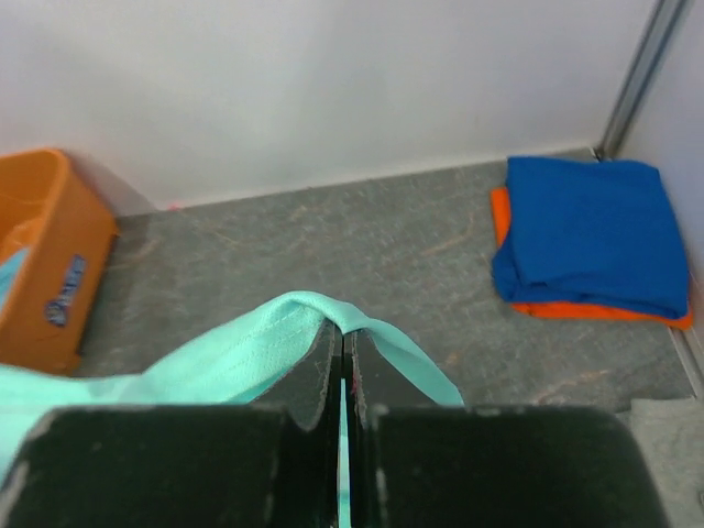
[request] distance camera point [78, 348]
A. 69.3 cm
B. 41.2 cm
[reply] A.
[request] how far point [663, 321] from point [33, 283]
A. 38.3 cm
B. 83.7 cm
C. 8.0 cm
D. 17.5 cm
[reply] B.
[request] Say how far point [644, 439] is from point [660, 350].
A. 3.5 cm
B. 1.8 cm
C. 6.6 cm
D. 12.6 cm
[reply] D.
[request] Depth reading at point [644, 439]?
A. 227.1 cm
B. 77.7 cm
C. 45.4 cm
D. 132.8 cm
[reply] C.
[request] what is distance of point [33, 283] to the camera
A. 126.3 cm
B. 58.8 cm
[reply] B.
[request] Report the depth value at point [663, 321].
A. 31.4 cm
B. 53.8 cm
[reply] B.
